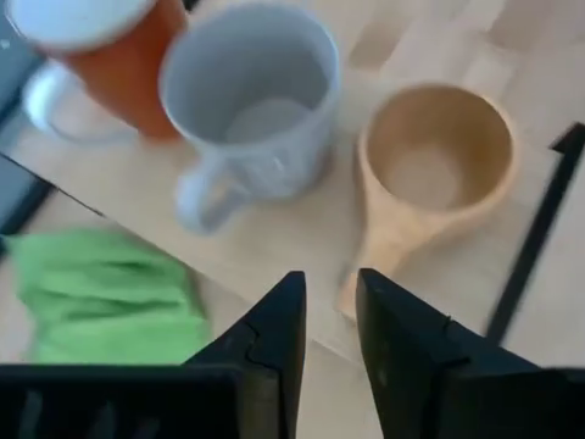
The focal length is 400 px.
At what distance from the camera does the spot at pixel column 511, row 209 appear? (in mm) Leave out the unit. 283
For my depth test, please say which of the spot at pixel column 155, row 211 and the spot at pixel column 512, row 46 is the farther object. spot at pixel column 512, row 46
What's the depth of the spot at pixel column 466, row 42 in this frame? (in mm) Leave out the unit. 516
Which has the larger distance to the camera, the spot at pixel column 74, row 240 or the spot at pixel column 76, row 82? spot at pixel column 74, row 240
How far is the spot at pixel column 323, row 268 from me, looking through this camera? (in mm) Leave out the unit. 282
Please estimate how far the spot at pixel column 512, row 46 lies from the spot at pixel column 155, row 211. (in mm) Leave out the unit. 485
